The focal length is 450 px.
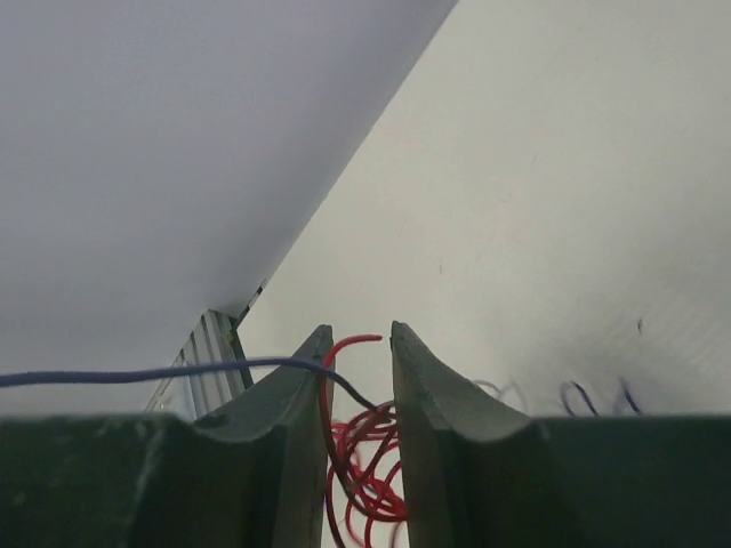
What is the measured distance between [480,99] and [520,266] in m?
0.140

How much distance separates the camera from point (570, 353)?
233 millimetres

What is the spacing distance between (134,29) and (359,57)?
20.2 cm

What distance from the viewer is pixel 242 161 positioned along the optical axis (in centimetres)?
45.9

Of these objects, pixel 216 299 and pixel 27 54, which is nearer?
pixel 27 54

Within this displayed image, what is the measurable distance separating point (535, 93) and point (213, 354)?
1.400 ft

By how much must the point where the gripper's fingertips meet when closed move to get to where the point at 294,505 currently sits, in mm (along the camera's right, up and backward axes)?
(-10, -18, 80)

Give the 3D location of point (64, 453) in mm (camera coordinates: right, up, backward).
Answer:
(-22, -13, -32)

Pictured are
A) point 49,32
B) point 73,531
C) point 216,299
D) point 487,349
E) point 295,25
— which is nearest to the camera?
point 73,531

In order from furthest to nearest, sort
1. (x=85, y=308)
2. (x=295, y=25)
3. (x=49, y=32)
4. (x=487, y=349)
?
(x=85, y=308) > (x=295, y=25) > (x=49, y=32) > (x=487, y=349)

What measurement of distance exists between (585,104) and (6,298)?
0.538m

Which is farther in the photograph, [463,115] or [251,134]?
[251,134]

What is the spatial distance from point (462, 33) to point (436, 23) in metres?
0.089

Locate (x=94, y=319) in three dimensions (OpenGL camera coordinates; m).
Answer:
(-0.306, -0.044, -0.497)

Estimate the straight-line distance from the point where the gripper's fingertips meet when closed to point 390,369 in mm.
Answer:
177

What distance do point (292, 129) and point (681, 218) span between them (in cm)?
36.0

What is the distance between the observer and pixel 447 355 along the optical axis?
288 mm

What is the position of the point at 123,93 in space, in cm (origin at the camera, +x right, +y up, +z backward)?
(-20.9, 16.0, -37.9)

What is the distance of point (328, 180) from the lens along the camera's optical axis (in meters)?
0.503

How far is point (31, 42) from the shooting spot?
1.098 ft

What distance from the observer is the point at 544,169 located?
0.275m

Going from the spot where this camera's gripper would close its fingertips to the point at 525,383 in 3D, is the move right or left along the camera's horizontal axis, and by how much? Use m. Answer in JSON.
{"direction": "right", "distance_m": 0.089}

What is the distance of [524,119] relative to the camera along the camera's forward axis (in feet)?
0.970

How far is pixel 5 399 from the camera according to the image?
1.677 ft

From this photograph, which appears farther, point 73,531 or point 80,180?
point 80,180

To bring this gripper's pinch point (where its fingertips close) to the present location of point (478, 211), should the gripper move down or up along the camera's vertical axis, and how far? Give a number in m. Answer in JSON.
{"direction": "up", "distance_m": 0.064}

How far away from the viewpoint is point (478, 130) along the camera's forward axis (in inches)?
12.72
